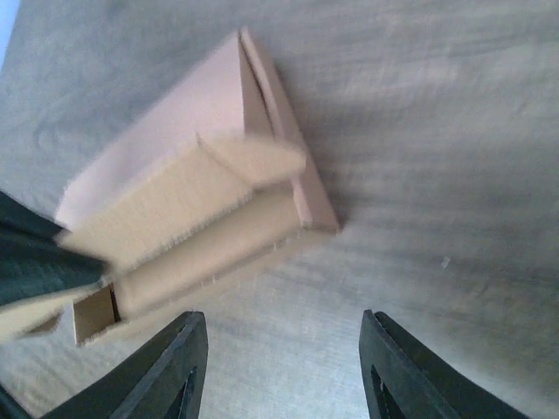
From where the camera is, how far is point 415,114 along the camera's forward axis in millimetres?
170

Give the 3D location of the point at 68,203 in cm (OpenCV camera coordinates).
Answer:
(-15.0, -0.4, 24.2)

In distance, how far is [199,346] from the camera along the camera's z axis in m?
0.093

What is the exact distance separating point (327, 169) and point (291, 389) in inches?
4.72

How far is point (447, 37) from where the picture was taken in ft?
0.552

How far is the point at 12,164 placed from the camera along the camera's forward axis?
455mm

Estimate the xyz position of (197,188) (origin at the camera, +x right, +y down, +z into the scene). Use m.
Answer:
(-0.029, -0.008, 0.123)

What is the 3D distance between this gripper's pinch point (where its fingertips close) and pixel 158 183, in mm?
66

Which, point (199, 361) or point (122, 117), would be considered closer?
point (199, 361)

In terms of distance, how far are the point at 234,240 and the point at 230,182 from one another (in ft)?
0.278

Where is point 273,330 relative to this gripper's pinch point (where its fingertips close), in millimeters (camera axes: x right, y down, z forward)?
(-4, 33, 96)

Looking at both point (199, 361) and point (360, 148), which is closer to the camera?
point (199, 361)

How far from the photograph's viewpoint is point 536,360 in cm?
12.7

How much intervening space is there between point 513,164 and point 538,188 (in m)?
0.014

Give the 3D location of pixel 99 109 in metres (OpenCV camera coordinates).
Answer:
(-0.186, -0.104, 0.351)

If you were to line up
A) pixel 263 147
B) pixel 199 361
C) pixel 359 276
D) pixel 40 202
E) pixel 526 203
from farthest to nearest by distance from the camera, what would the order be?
pixel 40 202 > pixel 359 276 > pixel 526 203 > pixel 263 147 > pixel 199 361

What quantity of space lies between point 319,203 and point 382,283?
1.94 inches

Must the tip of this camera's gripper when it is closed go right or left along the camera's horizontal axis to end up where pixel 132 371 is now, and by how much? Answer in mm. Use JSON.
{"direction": "left", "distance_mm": 28}

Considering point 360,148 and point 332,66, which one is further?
point 332,66

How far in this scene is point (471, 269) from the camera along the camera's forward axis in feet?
0.473

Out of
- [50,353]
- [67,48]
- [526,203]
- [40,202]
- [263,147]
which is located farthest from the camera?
[67,48]

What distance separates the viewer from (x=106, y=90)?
351 millimetres

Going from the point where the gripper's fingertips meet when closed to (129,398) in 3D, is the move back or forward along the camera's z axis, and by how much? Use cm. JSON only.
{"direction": "back", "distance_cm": 4.0}

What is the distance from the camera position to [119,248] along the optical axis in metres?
0.144

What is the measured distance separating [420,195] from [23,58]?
617 mm

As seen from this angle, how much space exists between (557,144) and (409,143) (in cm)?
5.8

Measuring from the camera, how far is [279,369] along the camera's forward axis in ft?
0.606
